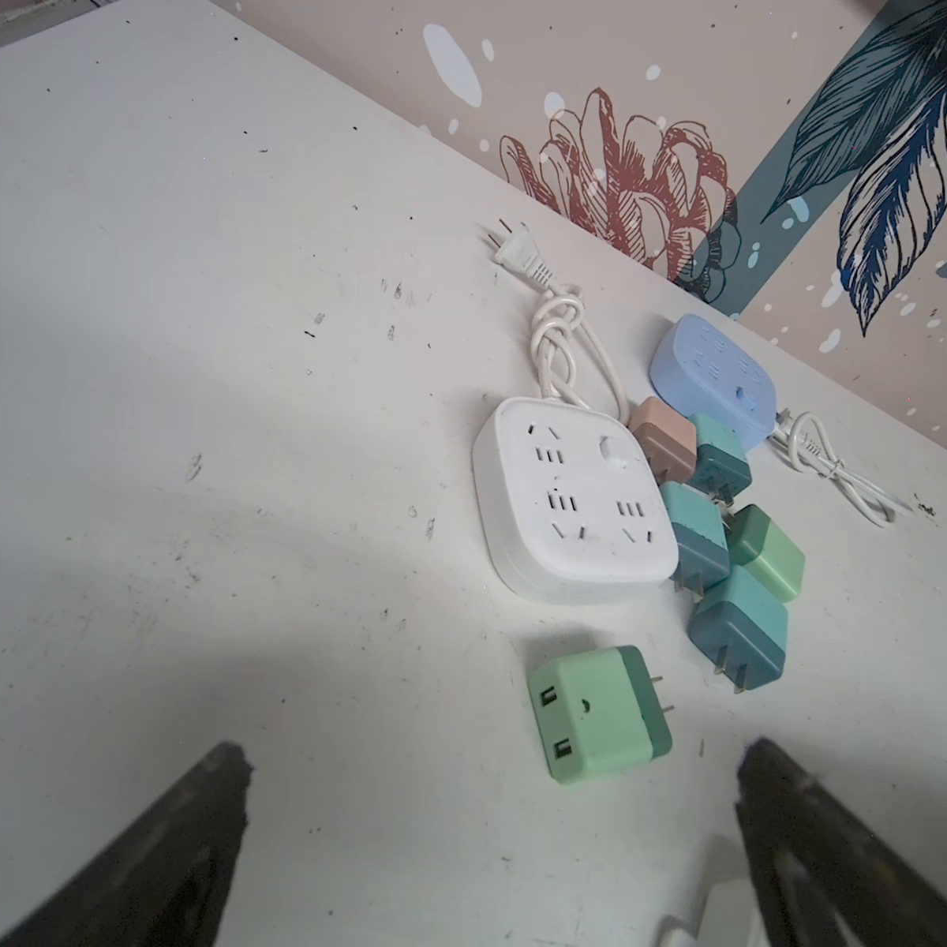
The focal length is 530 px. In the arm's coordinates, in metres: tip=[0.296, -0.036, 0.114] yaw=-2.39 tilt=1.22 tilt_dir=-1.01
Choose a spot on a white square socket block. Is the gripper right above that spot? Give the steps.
White square socket block: at (570, 501)
Where the gripper would land: (333, 847)
Offset right in the picture ≈ 0.082 m
Offset up in the picture ≈ 0.129 m
Picture right, in the arm's axes = (cos(yaw), sin(yaw)) = (cos(-2.39), sin(-2.39)) = (-0.731, -0.683)
Picture up, in the arm's axes = (-sin(yaw), cos(yaw)) = (0.683, -0.731)
Move = offset right × picture right + offset up × picture up = 0.082 × (-0.731, -0.683) + 0.129 × (0.683, -0.731) = (0.028, -0.150) m
New position = tip + move = (0.296, -0.036) + (0.028, -0.150) = (0.324, -0.186) m
Distance to move = √(0.028² + (-0.150)²) = 0.153 m
Lined up (within 0.02 m)? 0.153 ≥ 0.02, so no
